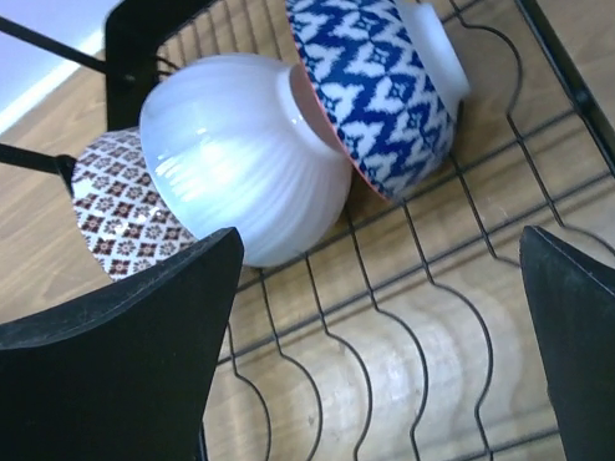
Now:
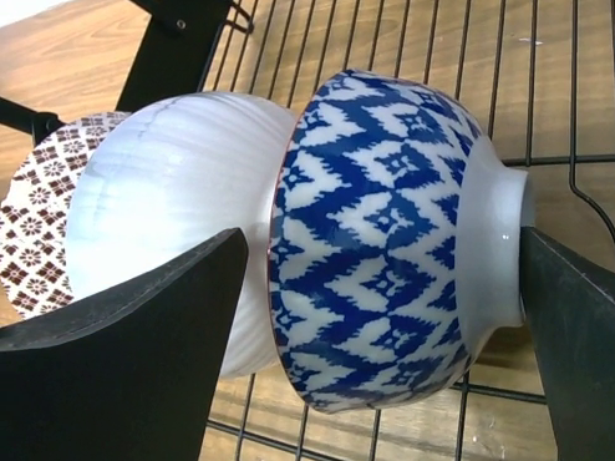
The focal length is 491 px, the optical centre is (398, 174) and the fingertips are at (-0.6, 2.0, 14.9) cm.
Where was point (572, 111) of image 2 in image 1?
out of view
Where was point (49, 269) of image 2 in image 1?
[131, 229]
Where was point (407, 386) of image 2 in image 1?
[431, 150]
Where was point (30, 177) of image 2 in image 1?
[86, 175]
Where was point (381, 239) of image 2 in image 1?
[381, 68]
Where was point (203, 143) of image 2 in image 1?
[218, 87]
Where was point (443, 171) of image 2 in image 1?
[389, 16]
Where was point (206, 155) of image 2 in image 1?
[225, 92]
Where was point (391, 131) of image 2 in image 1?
[347, 8]
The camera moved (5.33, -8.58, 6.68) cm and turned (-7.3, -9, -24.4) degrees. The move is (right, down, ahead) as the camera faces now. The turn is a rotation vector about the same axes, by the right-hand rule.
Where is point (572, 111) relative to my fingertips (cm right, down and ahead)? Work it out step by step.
Match in image 1: out of view, so can't triangulate
Depth ~ 21.1 cm
Right of the camera = (x - centre x) * depth / focal length = (572 - 398) * 21.1 / 491 = 7.5 cm
Down from the camera = (y - centre y) * depth / focal length = (111 - 174) * 21.1 / 491 = -2.7 cm
From the fingertips = (right, down, depth) - fingertips = (7.5, -2.7, 21.1) - (-0.6, 2.0, 14.9) = (8.1, -4.7, 6.2) cm
If I closed now, would that point be between the fingertips? no
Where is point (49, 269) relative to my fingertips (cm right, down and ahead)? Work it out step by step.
Match in image 1: (131, 229)
Lens distortion: small
With the camera's turn undone = (131, 229) rotated by (7.3, 9, 24.4) degrees = (234, 74)
Disparity in y = 74 - 269 = -195 px
Pixels from centre = 74 - 174 = -100 px
Depth = (focal length * move down - pixels from centre * move ahead) / disparity = (491 * (-8.58) - (-100) * 6.68) / (-195) = (-4212.78 - (-668)) / (-195) = -3544.78 / (-195) = 18.2 cm
Right of the camera ~ -13.1 cm
Down from the camera ~ 3.6 cm
From the fingertips = (right, down, depth) - fingertips = (-13.1, 3.6, 18.2) - (-0.6, 2.0, 14.9) = (-12.5, 1.6, 3.3) cm
If I closed now, would that point be between the fingertips? no
